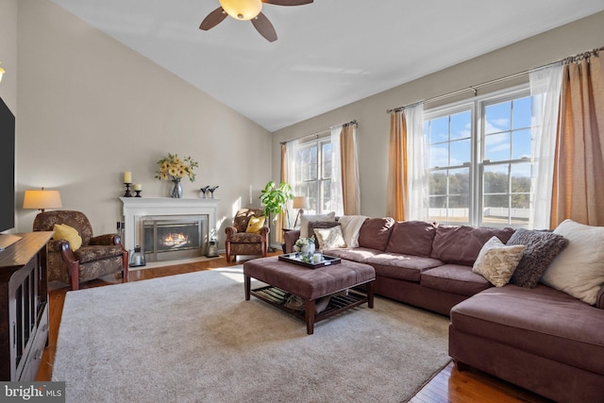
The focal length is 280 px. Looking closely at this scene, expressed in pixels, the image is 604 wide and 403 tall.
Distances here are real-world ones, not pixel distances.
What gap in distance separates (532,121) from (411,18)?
1.68 meters

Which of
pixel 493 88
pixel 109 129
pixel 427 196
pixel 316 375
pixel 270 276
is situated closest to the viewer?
pixel 316 375

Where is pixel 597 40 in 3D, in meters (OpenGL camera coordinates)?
(2.73, 1.49, -2.60)

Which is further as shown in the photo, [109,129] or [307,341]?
[109,129]

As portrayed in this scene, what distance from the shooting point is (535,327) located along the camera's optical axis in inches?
61.1

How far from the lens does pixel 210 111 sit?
5855mm

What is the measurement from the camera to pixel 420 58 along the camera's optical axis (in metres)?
3.68

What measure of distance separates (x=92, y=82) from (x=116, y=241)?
8.73ft

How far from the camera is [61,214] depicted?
407cm

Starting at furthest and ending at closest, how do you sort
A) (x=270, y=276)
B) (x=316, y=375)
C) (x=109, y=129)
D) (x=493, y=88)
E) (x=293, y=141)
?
(x=293, y=141) > (x=109, y=129) > (x=493, y=88) > (x=270, y=276) > (x=316, y=375)

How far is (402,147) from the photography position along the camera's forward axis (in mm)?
4035

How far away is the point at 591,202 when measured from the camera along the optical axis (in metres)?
2.53

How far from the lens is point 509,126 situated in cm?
325

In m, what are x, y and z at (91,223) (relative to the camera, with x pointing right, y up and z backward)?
(-3.44, -0.35, -4.59)

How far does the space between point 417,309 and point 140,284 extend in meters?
3.44

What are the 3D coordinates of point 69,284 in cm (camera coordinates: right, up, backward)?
(-305, -109, -369)

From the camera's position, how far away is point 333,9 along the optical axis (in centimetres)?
308

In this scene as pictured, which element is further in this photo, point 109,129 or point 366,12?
point 109,129

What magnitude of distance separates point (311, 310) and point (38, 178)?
4.55m

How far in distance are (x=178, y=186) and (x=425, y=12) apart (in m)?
4.65

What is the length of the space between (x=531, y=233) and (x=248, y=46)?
405cm

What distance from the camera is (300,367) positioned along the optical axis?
1869 millimetres

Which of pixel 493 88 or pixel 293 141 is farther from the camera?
pixel 293 141
